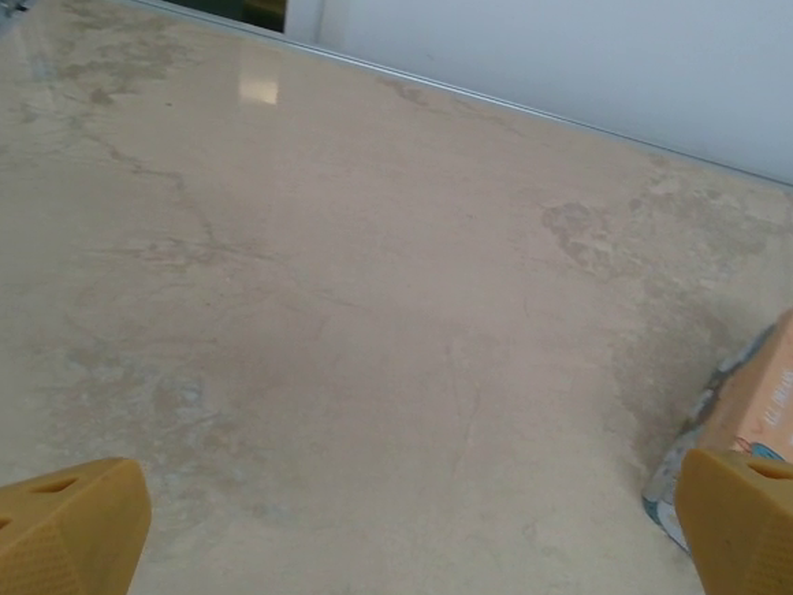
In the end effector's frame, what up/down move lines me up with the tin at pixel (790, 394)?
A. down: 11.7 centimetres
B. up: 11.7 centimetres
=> A.
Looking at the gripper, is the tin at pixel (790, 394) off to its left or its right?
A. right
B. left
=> A.
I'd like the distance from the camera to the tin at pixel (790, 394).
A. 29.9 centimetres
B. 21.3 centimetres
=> A.
